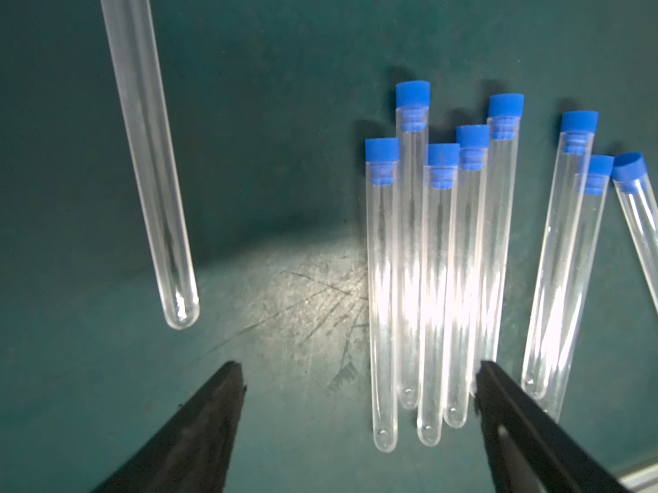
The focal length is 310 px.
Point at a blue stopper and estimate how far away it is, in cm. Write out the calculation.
Position in the image: (413, 91)
Edge pixels: (396, 94), (430, 93)
Span in the image = √((430 - 396)² + (94 - 93)²) = 34 px
Actual span ≈ 1.5 cm
Depth = focal length · actual span / span in the image = 310 · 1.5 / 34 = 13.7 cm
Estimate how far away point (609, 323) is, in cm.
19.5
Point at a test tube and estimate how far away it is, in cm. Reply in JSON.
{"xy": [635, 193], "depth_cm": 17.9}
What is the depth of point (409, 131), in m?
0.143
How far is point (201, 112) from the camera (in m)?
0.125
